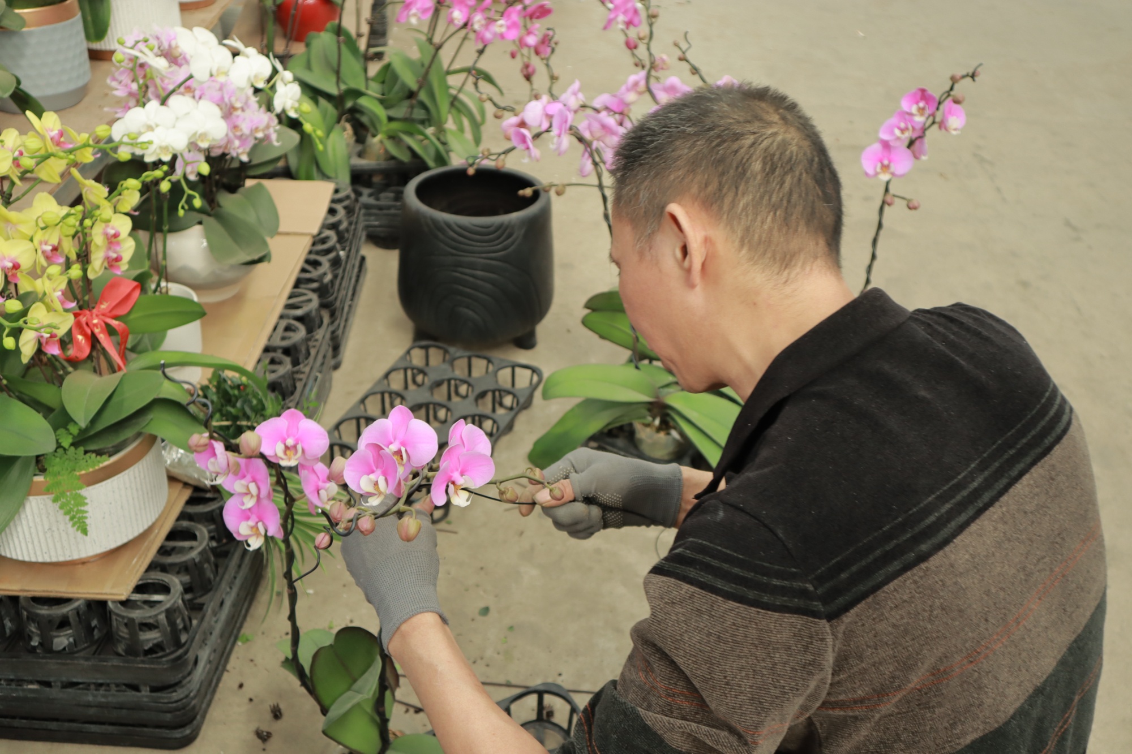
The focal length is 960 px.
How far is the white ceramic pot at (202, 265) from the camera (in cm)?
163.9
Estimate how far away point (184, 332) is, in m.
1.482
